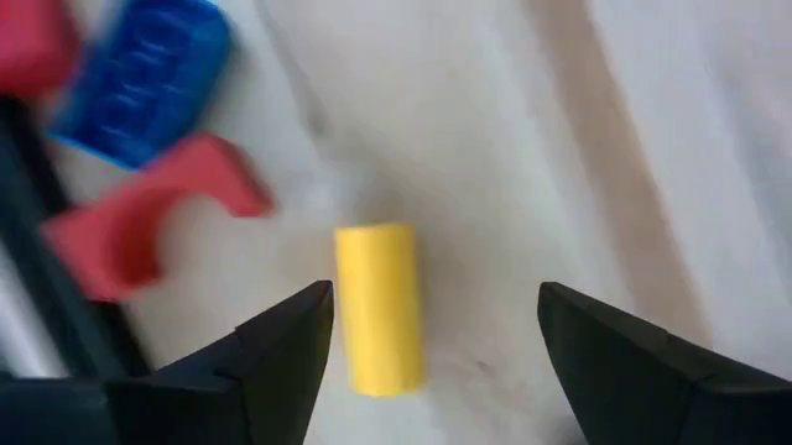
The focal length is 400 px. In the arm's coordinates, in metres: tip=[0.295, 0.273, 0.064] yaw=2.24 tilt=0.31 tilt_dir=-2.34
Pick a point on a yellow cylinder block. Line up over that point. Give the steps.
Yellow cylinder block: at (375, 247)
Going straight down, the gripper lands at: (430, 265)
Gap right in the image ≈ -0.020 m
Gap up in the image ≈ 0.011 m
Image right, in the arm's axes = (cos(yaw), sin(yaw)) = (cos(2.24), sin(2.24)) = (-0.620, 0.784)
Image up, in the arm's axes = (-sin(yaw), cos(yaw)) = (-0.784, -0.620)
Move = gap right × image right + gap up × image up = -0.020 × (-0.620, 0.784) + 0.011 × (-0.784, -0.620) = (0.004, -0.022) m
New position = tip + move = (0.295, 0.273) + (0.004, -0.022) = (0.299, 0.251) m
Distance to move = √(0.004² + (-0.022)²) = 0.022 m
Already lined up (within 0.02 m)? 0.022 ≥ 0.02, so no
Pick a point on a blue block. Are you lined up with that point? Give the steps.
Blue block: at (146, 79)
Going straight down, the gripper lands at: (430, 265)
Gap right in the image ≈ -0.101 m
Gap up in the image ≈ 0.070 m
Image right, in the arm's axes = (cos(yaw), sin(yaw)) = (cos(2.24), sin(2.24)) = (-0.620, 0.784)
Image up, in the arm's axes = (-sin(yaw), cos(yaw)) = (-0.784, -0.620)
Move = gap right × image right + gap up × image up = -0.101 × (-0.620, 0.784) + 0.070 × (-0.784, -0.620) = (0.008, -0.123) m
New position = tip + move = (0.295, 0.273) + (0.008, -0.123) = (0.303, 0.150) m
Distance to move = √(0.008² + (-0.123)²) = 0.123 m
Lined up (within 0.02 m)? 0.123 ≥ 0.02, so no
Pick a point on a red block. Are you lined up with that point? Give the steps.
Red block: at (103, 234)
Going straight down, the gripper lands at: (430, 265)
Gap right in the image ≈ -0.111 m
Gap up in the image ≈ 0.015 m
Image right, in the arm's axes = (cos(yaw), sin(yaw)) = (cos(2.24), sin(2.24)) = (-0.620, 0.784)
Image up, in the arm's axes = (-sin(yaw), cos(yaw)) = (-0.784, -0.620)
Move = gap right × image right + gap up × image up = -0.111 × (-0.620, 0.784) + 0.015 × (-0.784, -0.620) = (0.057, -0.096) m
New position = tip + move = (0.295, 0.273) + (0.057, -0.096) = (0.352, 0.177) m
Distance to move = √(0.057² + (-0.096)²) = 0.112 m
Lined up (within 0.02 m)? 0.112 ≥ 0.02, so no
